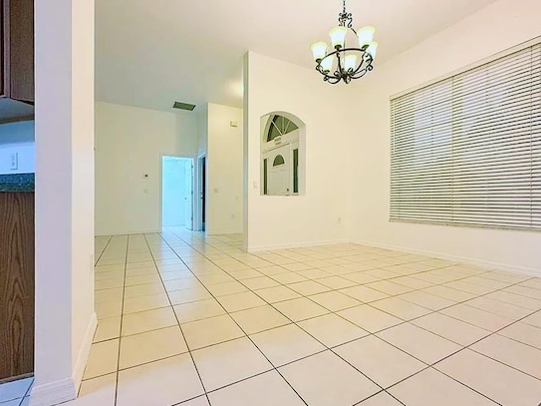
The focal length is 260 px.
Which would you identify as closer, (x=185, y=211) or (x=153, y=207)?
(x=153, y=207)

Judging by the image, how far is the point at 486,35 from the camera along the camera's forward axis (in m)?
3.12

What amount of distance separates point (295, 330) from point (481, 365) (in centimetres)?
92

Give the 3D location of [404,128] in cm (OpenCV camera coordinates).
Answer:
(205, -115, 408)

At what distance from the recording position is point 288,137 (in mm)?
5480

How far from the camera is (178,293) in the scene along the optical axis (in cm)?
223

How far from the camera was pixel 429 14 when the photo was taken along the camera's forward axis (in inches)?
128

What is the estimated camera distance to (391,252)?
4.03m

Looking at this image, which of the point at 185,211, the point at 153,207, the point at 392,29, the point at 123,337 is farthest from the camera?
the point at 185,211

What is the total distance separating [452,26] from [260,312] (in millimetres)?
4219

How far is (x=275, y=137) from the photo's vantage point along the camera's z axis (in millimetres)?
6074

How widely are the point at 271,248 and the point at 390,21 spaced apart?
3515mm

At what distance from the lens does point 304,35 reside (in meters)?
3.68

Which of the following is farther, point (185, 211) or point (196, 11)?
point (185, 211)

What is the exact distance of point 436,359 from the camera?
131 cm

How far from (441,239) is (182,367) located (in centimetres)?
360

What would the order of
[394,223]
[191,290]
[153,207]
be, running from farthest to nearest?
[153,207] → [394,223] → [191,290]

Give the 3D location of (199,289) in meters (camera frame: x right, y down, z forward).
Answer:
(-0.64, 0.78, 2.33)

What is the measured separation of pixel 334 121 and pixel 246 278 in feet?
11.4

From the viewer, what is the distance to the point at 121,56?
166 inches

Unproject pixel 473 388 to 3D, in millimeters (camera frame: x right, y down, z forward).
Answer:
(852, 779, 1110)

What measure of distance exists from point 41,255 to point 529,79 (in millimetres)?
4290

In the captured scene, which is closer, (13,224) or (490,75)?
(13,224)
